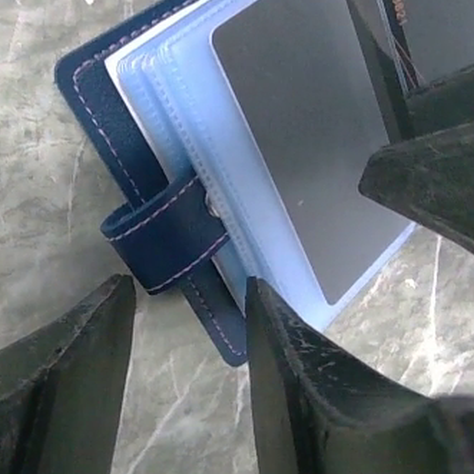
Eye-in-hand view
[INFO] forward gripper travel left to the card holder at [204, 221]: 8 mm
[INFO] the grey credit card at [302, 59] separation from fingertips: 64 mm
